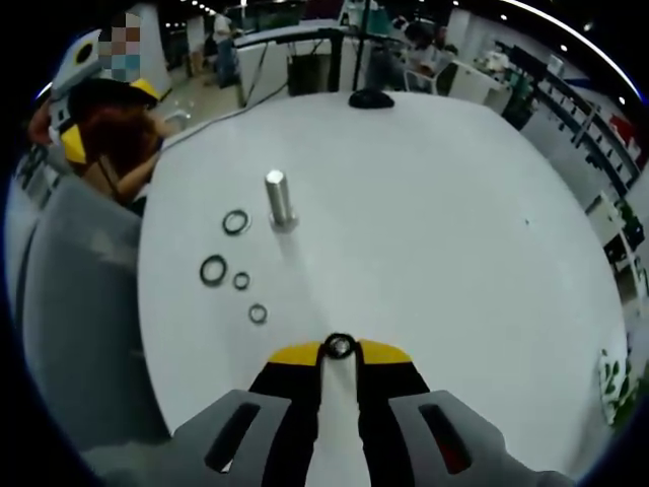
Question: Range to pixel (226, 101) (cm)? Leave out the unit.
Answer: 204.2

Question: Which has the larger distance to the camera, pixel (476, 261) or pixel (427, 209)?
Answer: pixel (427, 209)

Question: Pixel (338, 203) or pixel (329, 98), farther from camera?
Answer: pixel (329, 98)

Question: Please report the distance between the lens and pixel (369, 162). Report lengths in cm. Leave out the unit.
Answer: 29.3

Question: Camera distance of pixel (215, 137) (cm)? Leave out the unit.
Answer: 32.4

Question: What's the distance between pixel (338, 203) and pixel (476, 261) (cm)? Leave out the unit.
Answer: 18.7

